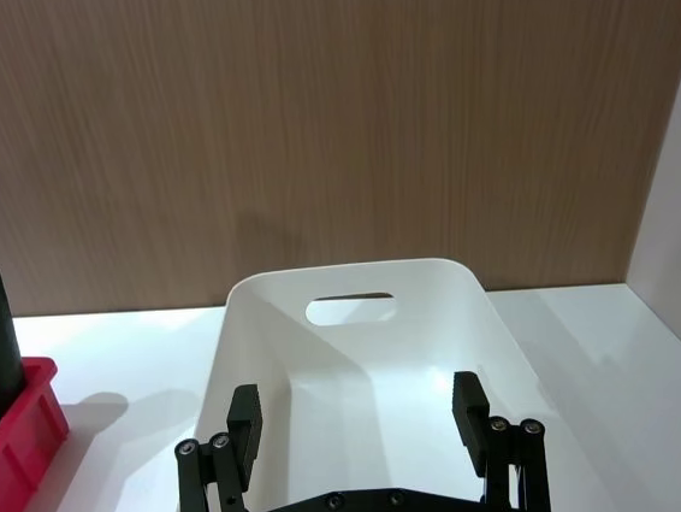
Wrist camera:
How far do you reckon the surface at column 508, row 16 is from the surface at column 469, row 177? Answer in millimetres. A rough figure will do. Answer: I get 153 mm.
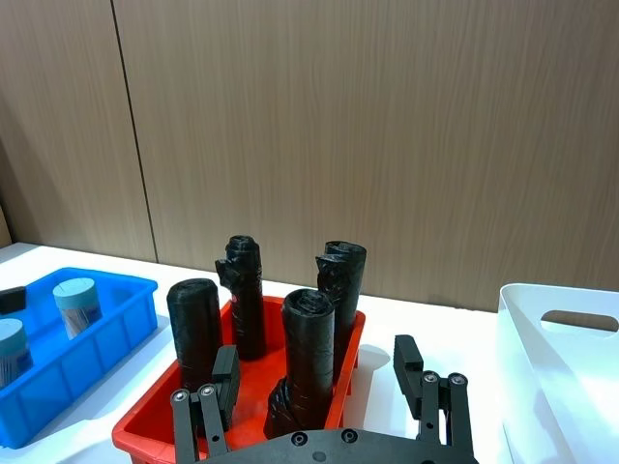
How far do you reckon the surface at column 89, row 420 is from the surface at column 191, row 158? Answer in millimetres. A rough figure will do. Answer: I get 419 mm.
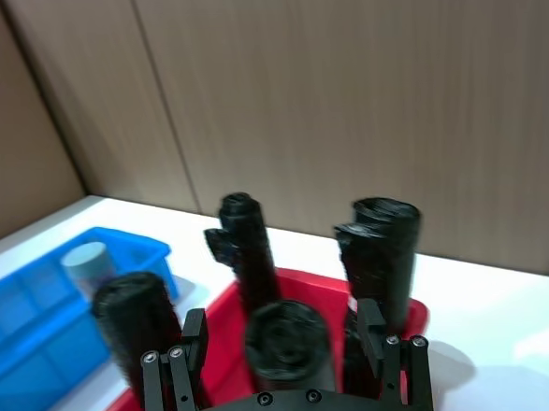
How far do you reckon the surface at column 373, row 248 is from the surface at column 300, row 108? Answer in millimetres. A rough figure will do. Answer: I get 270 mm.
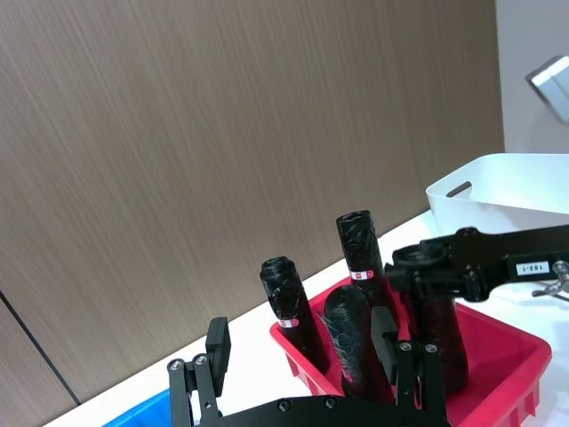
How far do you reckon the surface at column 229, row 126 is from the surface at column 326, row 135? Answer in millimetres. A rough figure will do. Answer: I get 178 mm.
